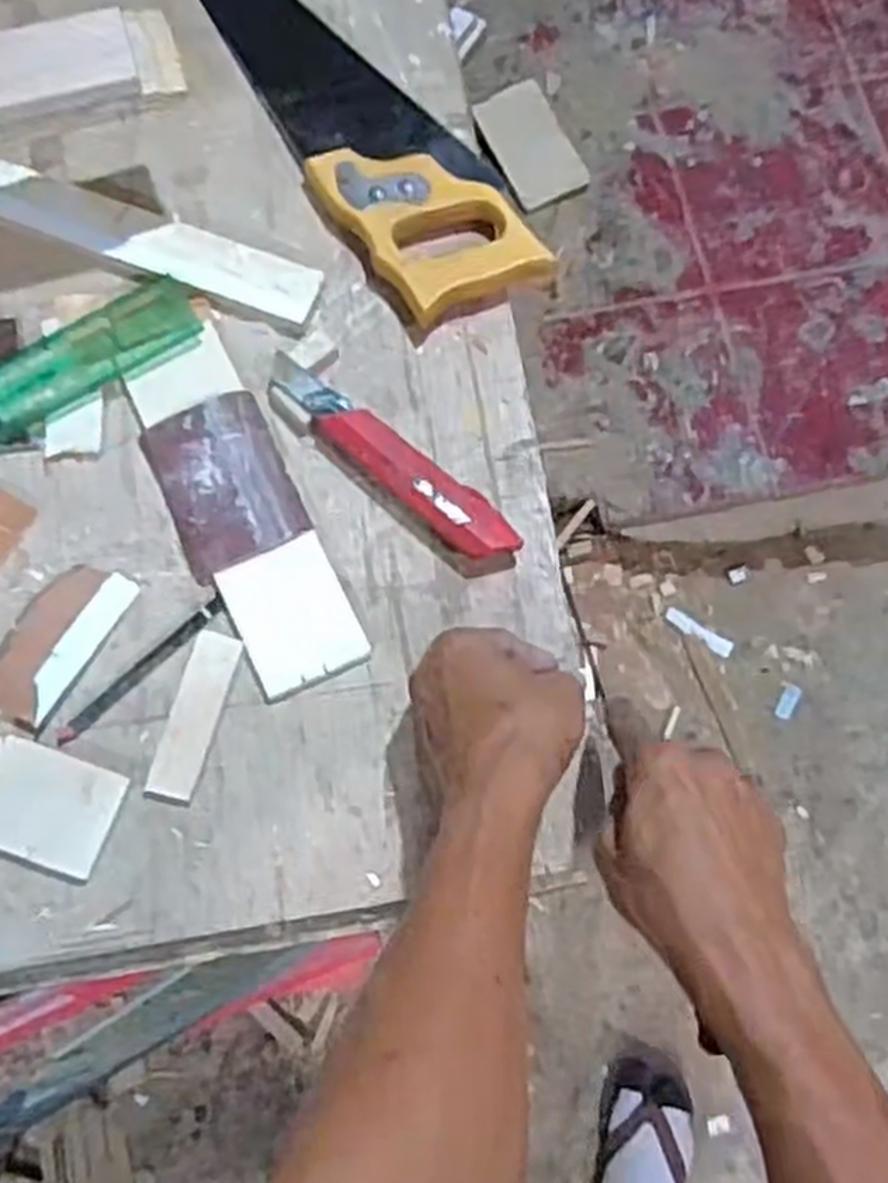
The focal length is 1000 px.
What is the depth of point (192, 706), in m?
0.537
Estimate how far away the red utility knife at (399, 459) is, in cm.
58.2
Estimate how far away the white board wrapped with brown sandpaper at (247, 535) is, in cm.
57.2
